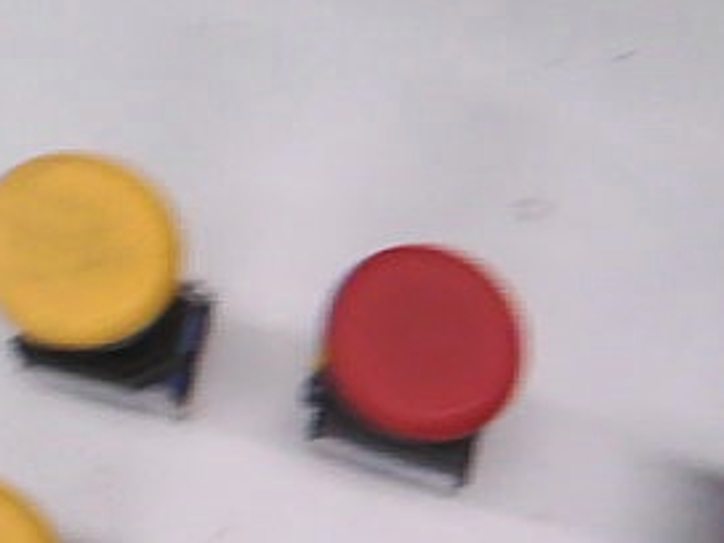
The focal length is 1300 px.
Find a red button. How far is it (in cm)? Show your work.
Position in the image: (424, 339)
Opposite edges: (326, 343), (520, 343)
Size in pixels = 520 - 326 = 194 px
True size ≈ 3.6 cm
Depth = focal length * true size / size in pixels = 1300 * 3.6 / 194 = 24.1 cm
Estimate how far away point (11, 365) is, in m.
0.30
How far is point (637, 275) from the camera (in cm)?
33.0
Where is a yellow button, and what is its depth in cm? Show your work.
Position in the image: (75, 235)
Opposite edges: (78, 155), (78, 347)
Size in pixels = 347 - 155 = 192 px
True size ≈ 3.6 cm
Depth = focal length * true size / size in pixels = 1300 * 3.6 / 192 = 24.4 cm
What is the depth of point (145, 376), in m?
0.28
